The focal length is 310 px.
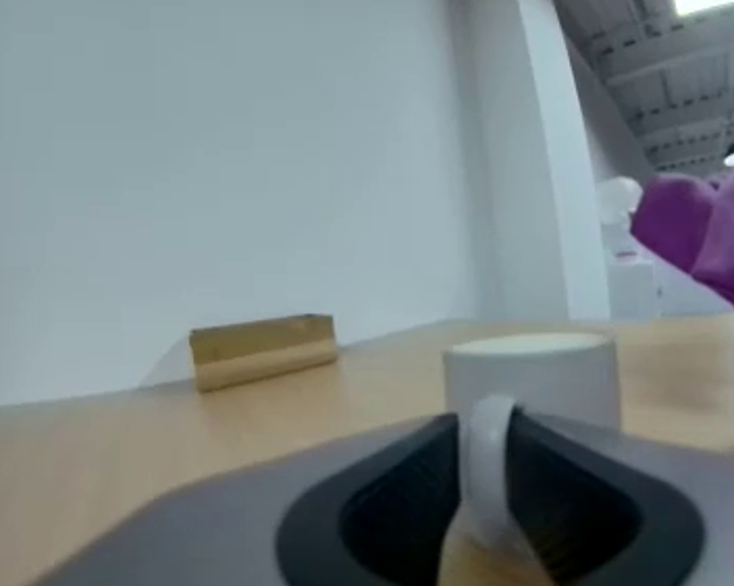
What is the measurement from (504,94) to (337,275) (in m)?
0.841

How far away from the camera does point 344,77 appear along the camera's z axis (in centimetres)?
69.1

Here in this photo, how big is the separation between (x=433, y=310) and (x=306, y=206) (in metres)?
0.410

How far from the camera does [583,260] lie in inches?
34.47

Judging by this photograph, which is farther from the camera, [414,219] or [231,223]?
[414,219]

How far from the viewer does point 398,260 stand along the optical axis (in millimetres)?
770

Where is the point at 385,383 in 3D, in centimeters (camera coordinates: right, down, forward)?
(2.1, 11.4, 39.6)

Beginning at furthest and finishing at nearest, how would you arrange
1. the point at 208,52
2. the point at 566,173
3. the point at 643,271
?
the point at 643,271 → the point at 566,173 → the point at 208,52

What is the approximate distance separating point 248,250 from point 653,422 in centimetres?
63.8

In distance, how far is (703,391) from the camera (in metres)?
0.160

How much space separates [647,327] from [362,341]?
21.49 inches

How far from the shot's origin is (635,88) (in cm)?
204.8

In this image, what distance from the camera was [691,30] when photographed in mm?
1076

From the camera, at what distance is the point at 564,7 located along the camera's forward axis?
1.392 metres

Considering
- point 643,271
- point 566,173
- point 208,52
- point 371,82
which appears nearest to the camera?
point 208,52

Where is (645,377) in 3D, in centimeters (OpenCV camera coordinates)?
(26.5, 9.4, 22.5)

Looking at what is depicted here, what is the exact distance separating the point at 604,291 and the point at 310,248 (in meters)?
1.082

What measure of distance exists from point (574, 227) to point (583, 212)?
0.399 feet

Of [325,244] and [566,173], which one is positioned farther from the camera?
[566,173]

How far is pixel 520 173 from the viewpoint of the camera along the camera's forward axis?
2.855ft

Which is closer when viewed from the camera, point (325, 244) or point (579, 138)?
point (325, 244)

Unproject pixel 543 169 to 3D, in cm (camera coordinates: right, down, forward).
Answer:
(52.4, -38.3, 80.2)

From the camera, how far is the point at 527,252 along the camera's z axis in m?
0.890
